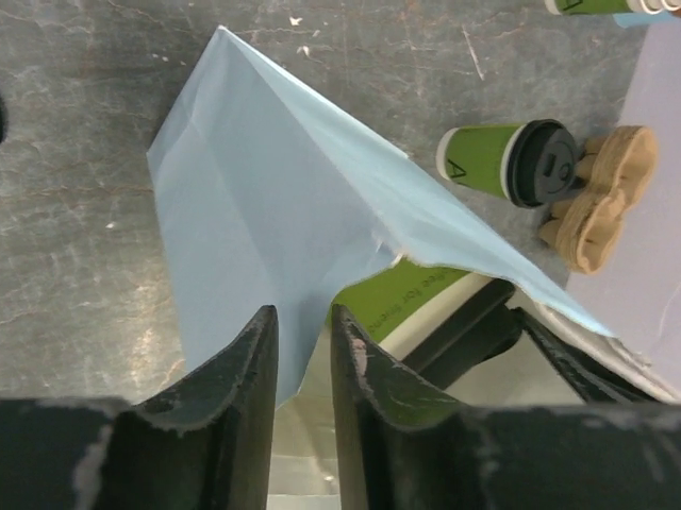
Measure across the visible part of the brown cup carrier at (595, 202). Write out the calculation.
Physical size ≈ 20.6 cm
Opposite edges: (565, 260), (637, 126)
Size in pixels = √((637 − 565)² + (260 − 126)²) = 152 px
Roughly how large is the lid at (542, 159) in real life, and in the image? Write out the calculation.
Physical size ≈ 8.0 cm
Opposite edges: (541, 120), (544, 204)
Size in pixels = √((544 − 541)² + (204 − 120)²) = 84 px
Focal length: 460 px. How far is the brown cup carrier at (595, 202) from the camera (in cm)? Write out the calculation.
Depth = focal length × physical size / size in pixels = 460 × 20.6 / 152 = 62.3 cm
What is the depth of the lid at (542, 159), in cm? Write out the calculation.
Depth = focal length × physical size / size in pixels = 460 × 8.0 / 84 = 43.8 cm
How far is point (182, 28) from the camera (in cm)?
34.3
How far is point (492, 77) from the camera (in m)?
0.536
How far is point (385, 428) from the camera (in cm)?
6.1
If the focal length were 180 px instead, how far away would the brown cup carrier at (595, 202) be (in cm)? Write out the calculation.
Depth = focal length × physical size / size in pixels = 180 × 20.6 / 152 = 24.4 cm
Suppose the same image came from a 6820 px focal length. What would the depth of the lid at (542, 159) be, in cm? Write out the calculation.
Depth = focal length × physical size / size in pixels = 6820 × 8.0 / 84 = 649.5 cm
